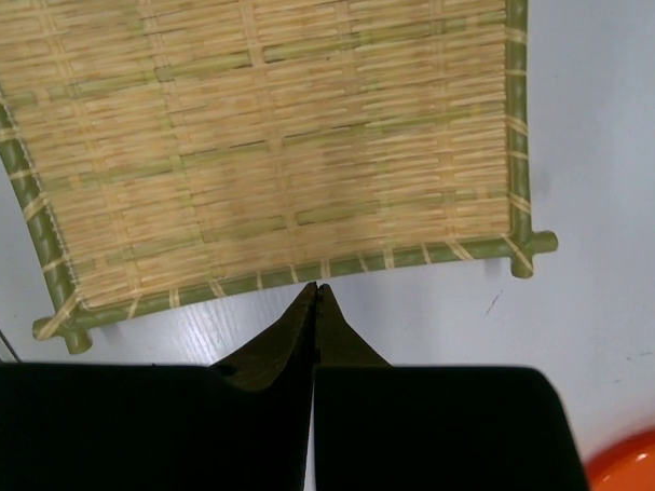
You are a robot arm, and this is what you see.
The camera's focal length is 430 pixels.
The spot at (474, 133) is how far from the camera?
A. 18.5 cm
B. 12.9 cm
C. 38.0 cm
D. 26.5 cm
A. 18.5 cm
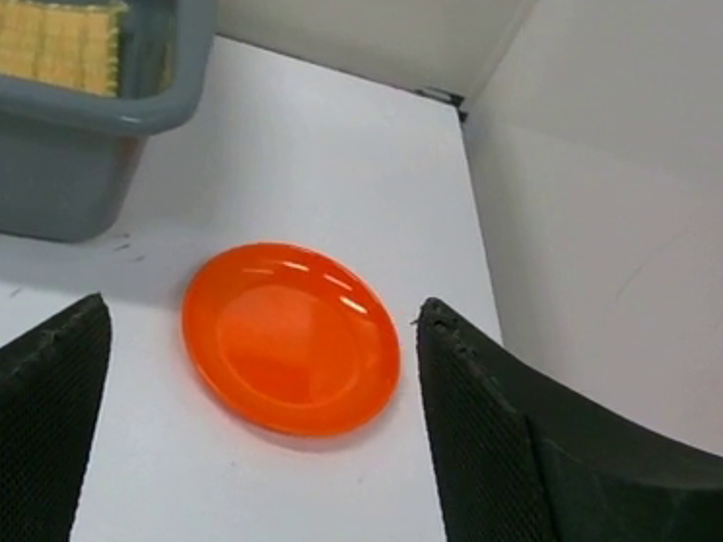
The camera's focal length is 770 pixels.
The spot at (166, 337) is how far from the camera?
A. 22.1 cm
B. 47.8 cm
B. 47.8 cm
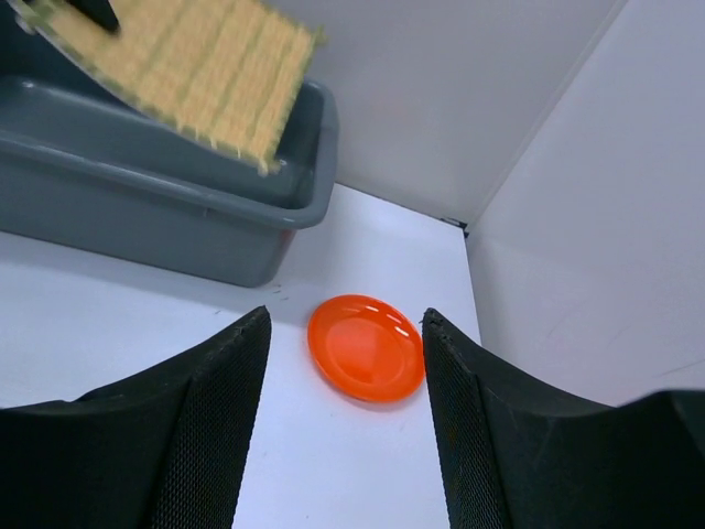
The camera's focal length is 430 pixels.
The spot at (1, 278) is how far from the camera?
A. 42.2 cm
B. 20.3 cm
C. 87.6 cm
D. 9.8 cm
A. 42.2 cm
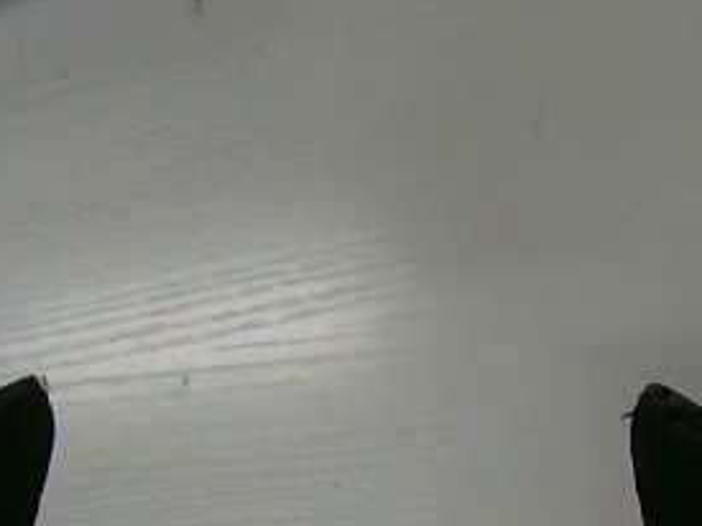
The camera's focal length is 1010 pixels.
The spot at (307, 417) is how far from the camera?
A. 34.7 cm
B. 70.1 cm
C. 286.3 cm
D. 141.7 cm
A. 34.7 cm
